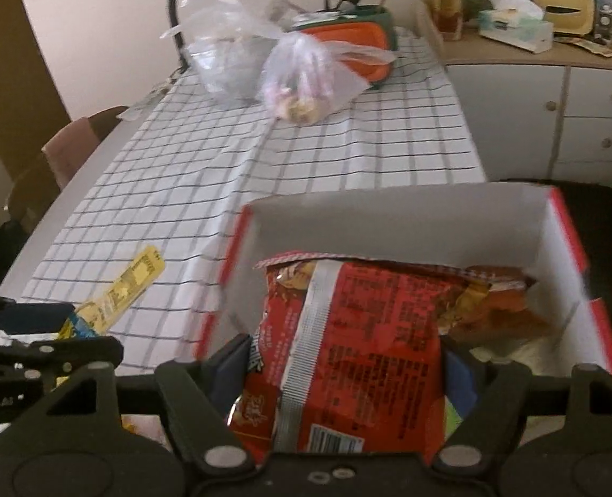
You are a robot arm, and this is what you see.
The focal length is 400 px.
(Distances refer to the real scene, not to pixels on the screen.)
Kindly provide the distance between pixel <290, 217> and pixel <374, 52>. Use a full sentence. Measured point to point, pixel <290, 217> and pixel <374, 52> are 0.414 metres apart.
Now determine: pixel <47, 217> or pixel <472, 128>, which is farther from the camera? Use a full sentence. Of pixel <47, 217> and pixel <472, 128>, the more distant from the viewpoint is pixel <472, 128>.
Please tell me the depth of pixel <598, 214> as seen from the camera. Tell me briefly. The camera sees pixel <598, 214> at a depth of 0.771 metres.
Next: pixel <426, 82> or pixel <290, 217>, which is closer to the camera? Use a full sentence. Between pixel <426, 82> and pixel <290, 217>, the one more in the foreground is pixel <290, 217>.
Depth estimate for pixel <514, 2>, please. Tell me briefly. Pixel <514, 2> is at a depth of 0.673 metres.
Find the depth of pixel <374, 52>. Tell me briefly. Along the camera's viewing axis, pixel <374, 52> is 0.610 metres out.
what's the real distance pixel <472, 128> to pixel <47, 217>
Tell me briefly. Between pixel <472, 128> and pixel <47, 217>, the distance is 0.929 metres.
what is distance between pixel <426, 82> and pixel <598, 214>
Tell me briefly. The 3D distance between pixel <426, 82> and pixel <598, 214> comes to 0.539 metres.
